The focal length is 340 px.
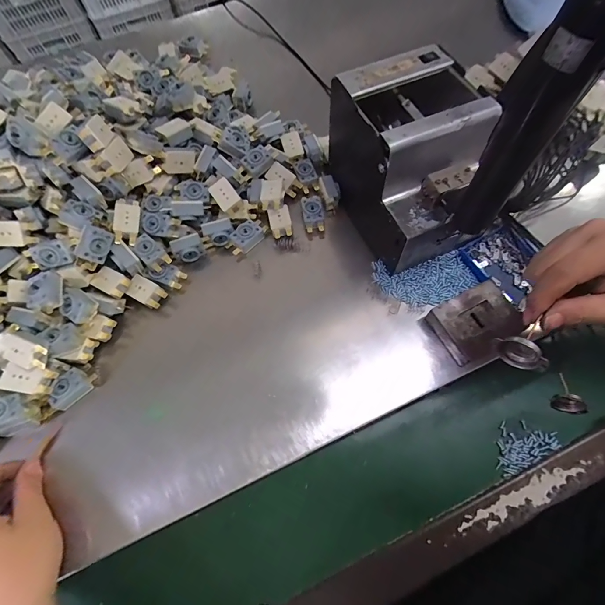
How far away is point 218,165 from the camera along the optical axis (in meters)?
0.441

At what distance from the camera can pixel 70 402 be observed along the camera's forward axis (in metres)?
0.365

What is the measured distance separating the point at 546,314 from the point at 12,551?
1.513ft

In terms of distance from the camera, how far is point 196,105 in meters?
0.466

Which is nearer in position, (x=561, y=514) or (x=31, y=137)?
(x=561, y=514)

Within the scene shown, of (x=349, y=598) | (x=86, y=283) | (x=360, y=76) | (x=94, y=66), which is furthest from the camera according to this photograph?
(x=94, y=66)

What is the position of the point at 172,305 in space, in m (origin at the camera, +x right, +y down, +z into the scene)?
(-0.164, 0.004, 0.432)

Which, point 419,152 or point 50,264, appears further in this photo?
point 50,264

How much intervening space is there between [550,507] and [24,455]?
54.3 centimetres

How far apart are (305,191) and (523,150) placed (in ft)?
0.885

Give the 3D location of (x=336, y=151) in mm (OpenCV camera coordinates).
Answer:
(44, -193, 440)

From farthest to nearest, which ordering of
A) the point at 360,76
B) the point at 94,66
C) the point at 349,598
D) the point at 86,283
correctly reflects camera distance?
the point at 94,66, the point at 86,283, the point at 360,76, the point at 349,598

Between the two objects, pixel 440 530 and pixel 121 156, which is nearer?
pixel 440 530

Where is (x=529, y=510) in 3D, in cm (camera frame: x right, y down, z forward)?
(21.7, 19.9, 32.9)

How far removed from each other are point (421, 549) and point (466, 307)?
0.786 feet

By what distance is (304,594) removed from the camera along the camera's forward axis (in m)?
0.312

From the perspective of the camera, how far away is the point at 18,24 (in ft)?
4.835

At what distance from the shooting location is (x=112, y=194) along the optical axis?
41.8cm

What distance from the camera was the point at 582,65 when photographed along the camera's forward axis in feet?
0.629

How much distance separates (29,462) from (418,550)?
383 mm

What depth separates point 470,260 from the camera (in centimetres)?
41.4

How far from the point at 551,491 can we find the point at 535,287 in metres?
0.221

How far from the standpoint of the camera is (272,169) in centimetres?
46.5
